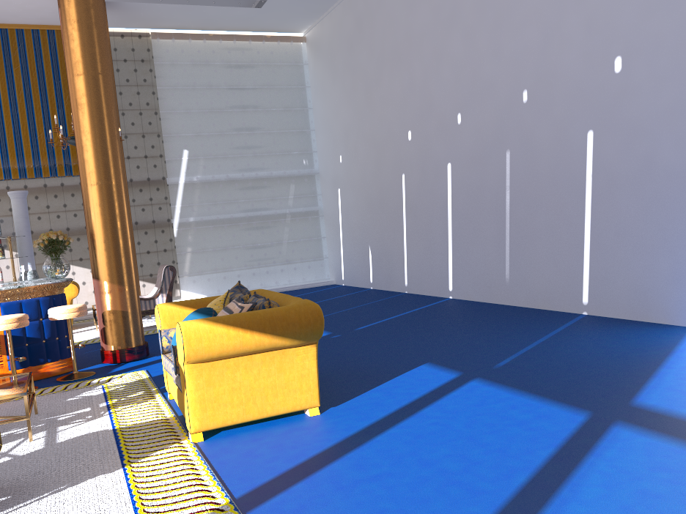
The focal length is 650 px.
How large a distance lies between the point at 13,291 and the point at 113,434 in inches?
121

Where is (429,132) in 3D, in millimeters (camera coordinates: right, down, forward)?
(1399, -2030, 10535)

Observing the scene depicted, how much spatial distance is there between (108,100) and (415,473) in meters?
6.03

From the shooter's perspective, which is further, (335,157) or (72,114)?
(335,157)

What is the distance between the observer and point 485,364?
573cm

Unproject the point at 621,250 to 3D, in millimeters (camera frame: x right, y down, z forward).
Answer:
(3074, -69, 7092)

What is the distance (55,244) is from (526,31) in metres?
6.20

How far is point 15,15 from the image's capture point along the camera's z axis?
12.3 meters

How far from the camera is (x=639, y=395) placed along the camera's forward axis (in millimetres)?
4375

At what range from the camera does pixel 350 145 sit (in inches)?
529

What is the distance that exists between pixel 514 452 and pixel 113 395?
3943mm

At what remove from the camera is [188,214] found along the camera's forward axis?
14088 mm

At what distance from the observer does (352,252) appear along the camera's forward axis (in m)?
14.0

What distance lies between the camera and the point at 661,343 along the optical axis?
581 centimetres

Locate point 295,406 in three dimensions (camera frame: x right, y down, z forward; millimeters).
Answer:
(-338, 1077, 4678)

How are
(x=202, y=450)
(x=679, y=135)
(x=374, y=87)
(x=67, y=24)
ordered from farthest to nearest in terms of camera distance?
1. (x=374, y=87)
2. (x=67, y=24)
3. (x=679, y=135)
4. (x=202, y=450)

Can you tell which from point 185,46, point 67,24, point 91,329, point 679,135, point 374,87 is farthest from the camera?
point 185,46

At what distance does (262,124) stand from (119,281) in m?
7.77

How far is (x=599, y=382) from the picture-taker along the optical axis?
4797 mm

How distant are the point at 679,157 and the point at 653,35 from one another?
1252mm

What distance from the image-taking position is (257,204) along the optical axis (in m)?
14.7

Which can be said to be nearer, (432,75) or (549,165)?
(549,165)

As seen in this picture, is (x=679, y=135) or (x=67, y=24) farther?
(x=67, y=24)
